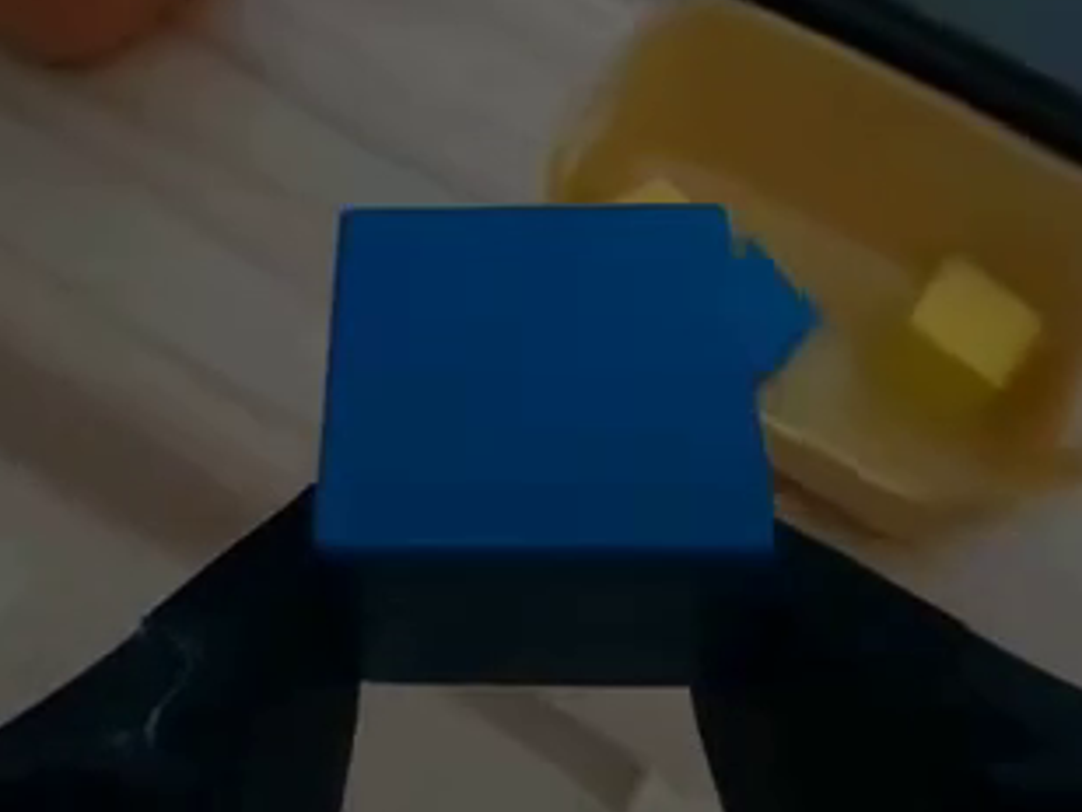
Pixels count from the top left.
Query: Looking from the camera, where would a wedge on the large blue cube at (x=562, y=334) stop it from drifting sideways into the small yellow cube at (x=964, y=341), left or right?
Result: right
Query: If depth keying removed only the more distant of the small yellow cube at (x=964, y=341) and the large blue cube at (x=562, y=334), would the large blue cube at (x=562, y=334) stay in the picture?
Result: yes
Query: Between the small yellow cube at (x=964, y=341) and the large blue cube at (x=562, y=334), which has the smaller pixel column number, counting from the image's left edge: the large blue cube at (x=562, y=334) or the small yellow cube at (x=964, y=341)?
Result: the large blue cube
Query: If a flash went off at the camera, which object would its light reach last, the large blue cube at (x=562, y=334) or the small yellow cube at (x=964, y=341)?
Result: the small yellow cube
